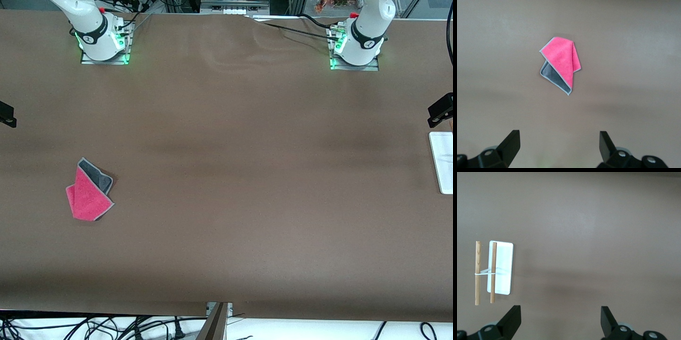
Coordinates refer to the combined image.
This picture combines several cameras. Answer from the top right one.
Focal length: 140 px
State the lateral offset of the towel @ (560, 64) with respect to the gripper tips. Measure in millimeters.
22 mm to the left
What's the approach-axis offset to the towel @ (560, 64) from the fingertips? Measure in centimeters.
39.1 cm
